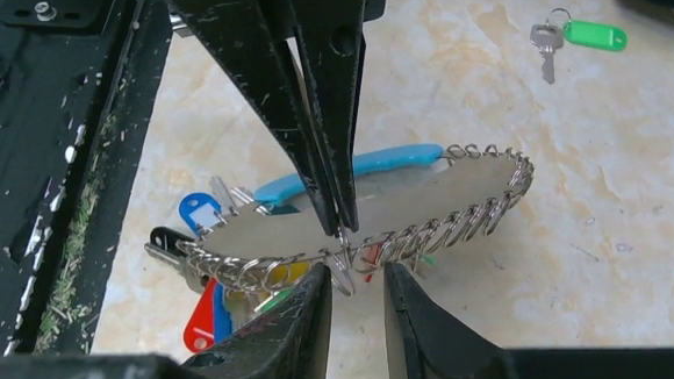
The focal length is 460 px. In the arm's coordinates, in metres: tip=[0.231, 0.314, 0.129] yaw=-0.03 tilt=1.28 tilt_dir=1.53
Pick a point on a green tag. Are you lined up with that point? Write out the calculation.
Green tag: at (600, 36)
Spot straight below the gripper: (353, 330)
Error right in the image ≈ 0.183 m
Error up in the image ≈ 0.216 m
Image right, in the arm's axes = (cos(yaw), sin(yaw)) = (cos(-0.03), sin(-0.03)) = (1.000, -0.030)
Image up, in the arm's axes = (-sin(yaw), cos(yaw)) = (0.030, 1.000)
Move = error right * image right + error up * image up = 0.183 * (1.000, -0.030) + 0.216 * (0.030, 1.000) = (0.189, 0.211) m
Goal = tip + move = (0.231, 0.314) + (0.189, 0.211) = (0.420, 0.525) m
Distance to move = sqrt(0.189^2 + 0.211^2) = 0.283 m
Lined up (within 0.02 m)? 0.283 >= 0.02, so no
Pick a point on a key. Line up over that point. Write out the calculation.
Key: at (546, 38)
Spot straight below the gripper: (353, 330)
Error right in the image ≈ 0.143 m
Error up in the image ≈ 0.214 m
Image right, in the arm's axes = (cos(yaw), sin(yaw)) = (cos(-0.03), sin(-0.03)) = (1.000, -0.030)
Image up, in the arm's axes = (-sin(yaw), cos(yaw)) = (0.030, 1.000)
Move = error right * image right + error up * image up = 0.143 * (1.000, -0.030) + 0.214 * (0.030, 1.000) = (0.149, 0.210) m
Goal = tip + move = (0.231, 0.314) + (0.149, 0.210) = (0.380, 0.524) m
Distance to move = sqrt(0.149^2 + 0.210^2) = 0.257 m
Lined up before the move (within 0.02 m)? 0.257 >= 0.02, so no
